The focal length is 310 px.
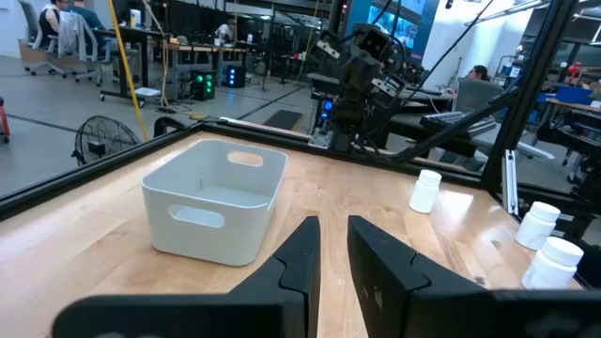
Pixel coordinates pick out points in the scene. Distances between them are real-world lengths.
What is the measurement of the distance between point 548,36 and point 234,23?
4161 mm

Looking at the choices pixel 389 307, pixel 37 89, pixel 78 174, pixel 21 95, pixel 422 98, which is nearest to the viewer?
pixel 389 307

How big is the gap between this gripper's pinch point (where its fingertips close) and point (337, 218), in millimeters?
378

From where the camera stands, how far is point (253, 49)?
4.347 meters

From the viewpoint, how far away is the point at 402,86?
557 mm

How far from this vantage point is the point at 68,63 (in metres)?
3.957

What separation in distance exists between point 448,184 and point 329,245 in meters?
0.441

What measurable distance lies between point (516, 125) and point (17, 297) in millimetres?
848

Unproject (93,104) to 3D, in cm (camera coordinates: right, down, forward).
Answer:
(-225.4, -72.7, 323.8)

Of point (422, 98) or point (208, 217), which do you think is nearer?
point (208, 217)

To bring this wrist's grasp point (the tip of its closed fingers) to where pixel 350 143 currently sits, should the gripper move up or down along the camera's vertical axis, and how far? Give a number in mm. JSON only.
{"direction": "up", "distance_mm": 91}

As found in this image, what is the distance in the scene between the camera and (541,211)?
47.8cm

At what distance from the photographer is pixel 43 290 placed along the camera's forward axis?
273 mm

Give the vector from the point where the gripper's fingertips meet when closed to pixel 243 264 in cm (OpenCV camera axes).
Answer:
(-7.8, 8.6, 23.5)

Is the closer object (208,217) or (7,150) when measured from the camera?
(208,217)

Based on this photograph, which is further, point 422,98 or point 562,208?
point 422,98

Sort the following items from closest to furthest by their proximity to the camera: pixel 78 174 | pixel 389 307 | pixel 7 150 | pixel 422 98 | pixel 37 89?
pixel 389 307 < pixel 78 174 < pixel 422 98 < pixel 7 150 < pixel 37 89

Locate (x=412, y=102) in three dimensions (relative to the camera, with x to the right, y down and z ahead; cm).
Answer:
(42.3, -26.8, 117.0)

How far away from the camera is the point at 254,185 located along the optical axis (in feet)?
1.651

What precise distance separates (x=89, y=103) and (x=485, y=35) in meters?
4.161

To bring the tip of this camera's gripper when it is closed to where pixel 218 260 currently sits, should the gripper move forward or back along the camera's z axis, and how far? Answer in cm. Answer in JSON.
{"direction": "forward", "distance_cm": 23.3}

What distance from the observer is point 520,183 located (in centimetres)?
75.2

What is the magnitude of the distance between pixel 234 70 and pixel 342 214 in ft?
13.775

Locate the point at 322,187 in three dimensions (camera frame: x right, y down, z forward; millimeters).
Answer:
(37, 29, 584)

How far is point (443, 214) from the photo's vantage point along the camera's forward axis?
0.561 m

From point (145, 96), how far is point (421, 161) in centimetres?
347.0

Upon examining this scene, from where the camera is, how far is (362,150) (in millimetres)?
778
